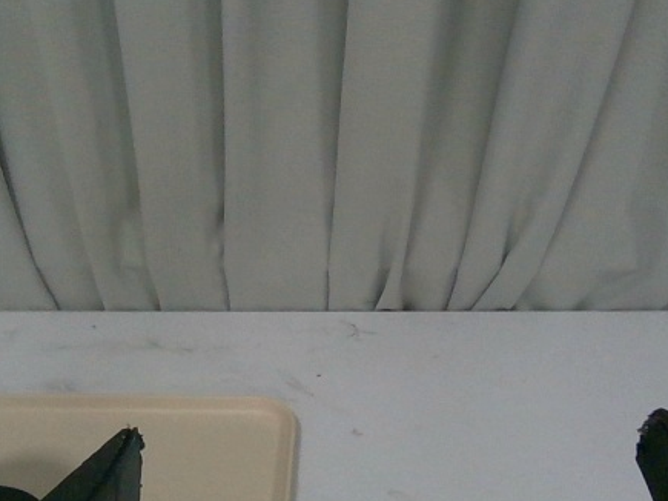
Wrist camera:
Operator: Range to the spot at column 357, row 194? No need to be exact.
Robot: It's about 54 centimetres away.
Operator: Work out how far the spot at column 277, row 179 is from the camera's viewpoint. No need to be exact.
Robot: Roughly 54 centimetres from the viewpoint.
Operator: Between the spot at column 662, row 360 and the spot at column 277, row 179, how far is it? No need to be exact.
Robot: Roughly 39 centimetres in a straight line.
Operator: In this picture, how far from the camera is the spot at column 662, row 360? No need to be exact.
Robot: 56 centimetres or so.
